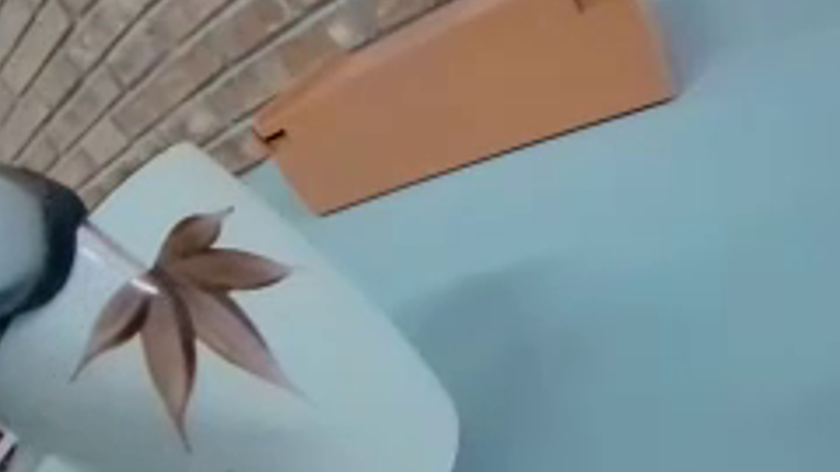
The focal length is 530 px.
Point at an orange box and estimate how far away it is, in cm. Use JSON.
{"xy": [558, 47], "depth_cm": 23.0}
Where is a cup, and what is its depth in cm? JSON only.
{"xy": [208, 368], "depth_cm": 10.5}
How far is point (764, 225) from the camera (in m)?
0.149
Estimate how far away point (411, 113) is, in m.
0.281
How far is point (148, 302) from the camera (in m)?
0.101
